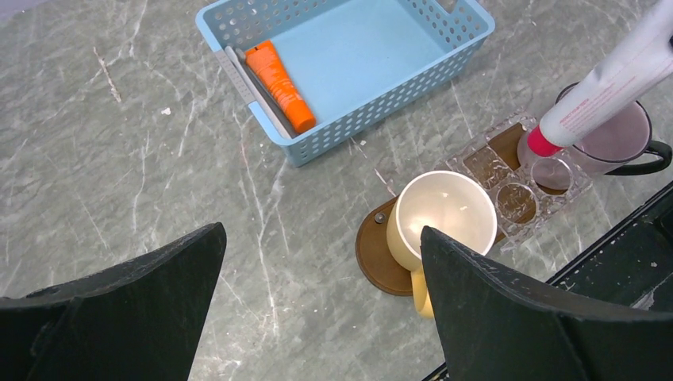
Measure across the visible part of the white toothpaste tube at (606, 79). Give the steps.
Actual span ~ 3.1 cm
Edge pixels: (594, 67), (629, 102)
Span in pixels = sqrt((629 - 594)**2 + (102 - 67)**2) = 49 px
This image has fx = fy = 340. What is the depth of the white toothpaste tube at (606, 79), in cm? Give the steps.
Distance from the camera = focal length * actual span / span in pixels = 340 * 3.1 / 49 = 21.5 cm
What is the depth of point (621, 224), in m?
0.41
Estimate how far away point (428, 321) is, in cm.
36.7
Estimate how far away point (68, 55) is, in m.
0.47
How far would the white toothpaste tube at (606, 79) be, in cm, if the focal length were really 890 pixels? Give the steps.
Distance from the camera = focal length * actual span / span in pixels = 890 * 3.1 / 49 = 56.3 cm
